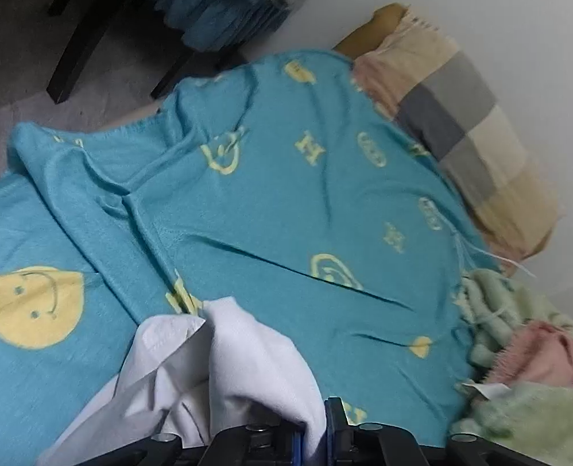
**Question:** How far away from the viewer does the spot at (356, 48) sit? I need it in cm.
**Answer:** 103.9

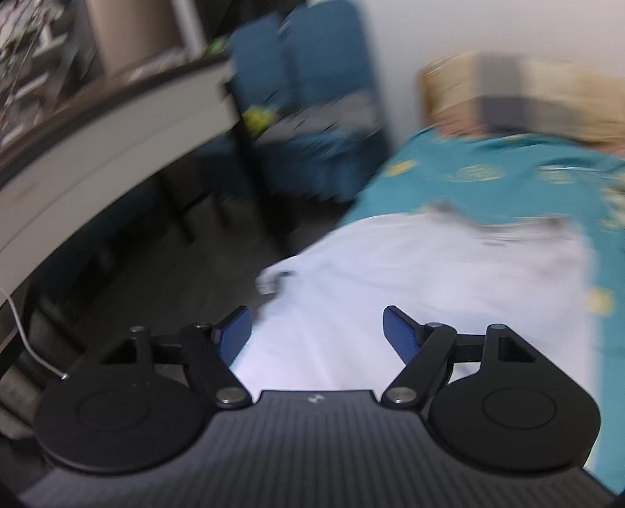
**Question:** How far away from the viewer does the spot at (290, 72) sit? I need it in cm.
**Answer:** 110.1

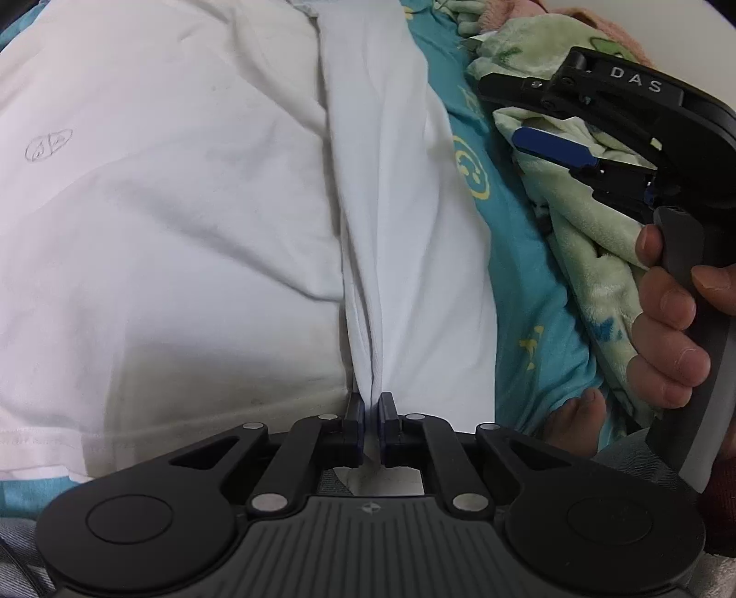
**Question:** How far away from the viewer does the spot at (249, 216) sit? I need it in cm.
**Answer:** 14.8

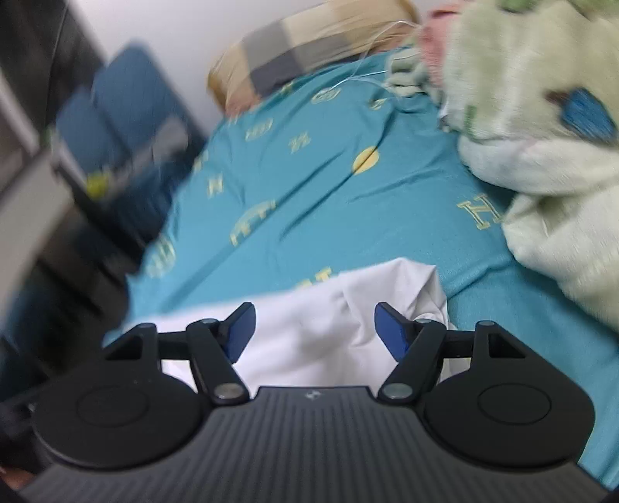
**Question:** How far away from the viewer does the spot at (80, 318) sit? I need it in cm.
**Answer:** 131.8

